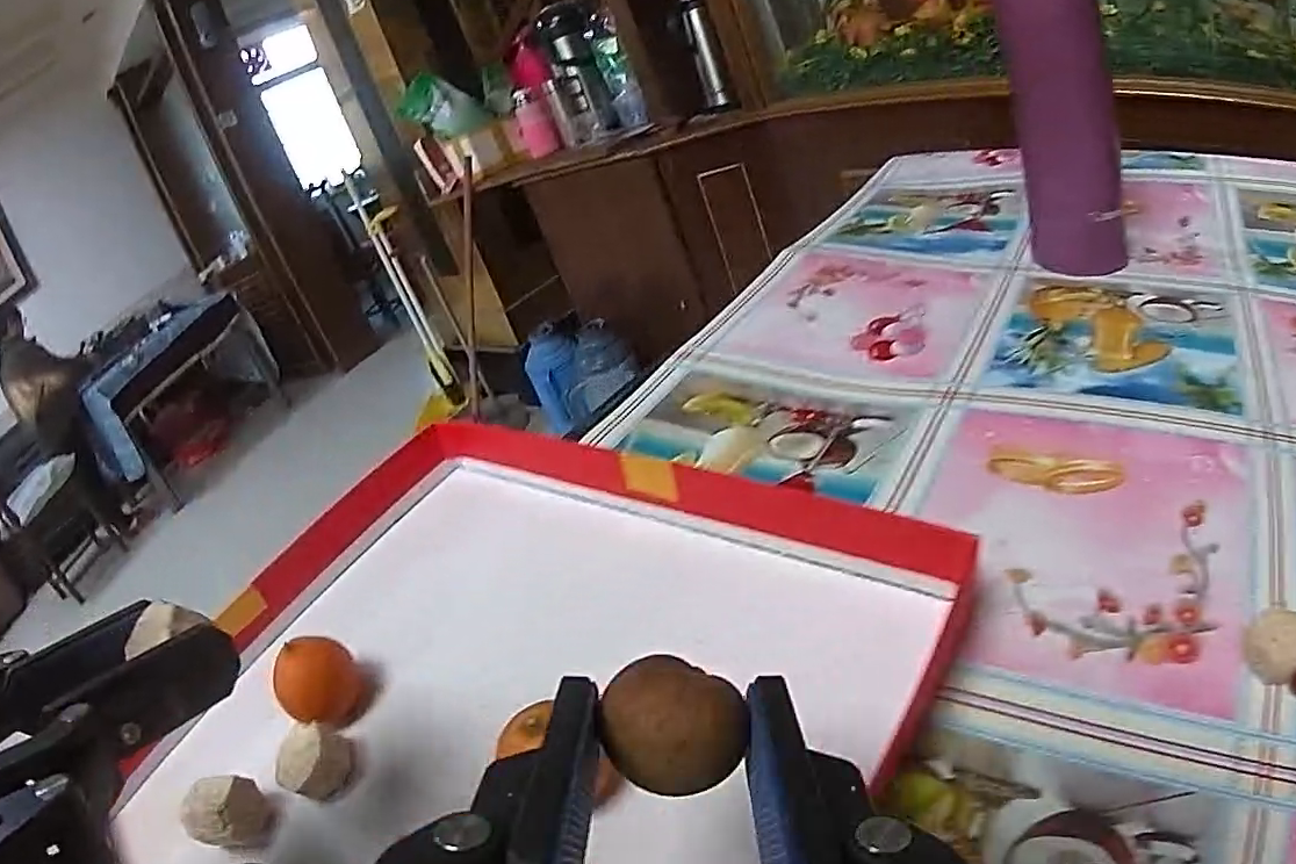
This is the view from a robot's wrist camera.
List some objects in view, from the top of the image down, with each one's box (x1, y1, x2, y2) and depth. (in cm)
pink bottle: [513, 86, 562, 159]; 157.7 cm
blue plastic bottle: [570, 321, 641, 425]; 162.5 cm
blue plastic bottle: [524, 323, 577, 434]; 171.6 cm

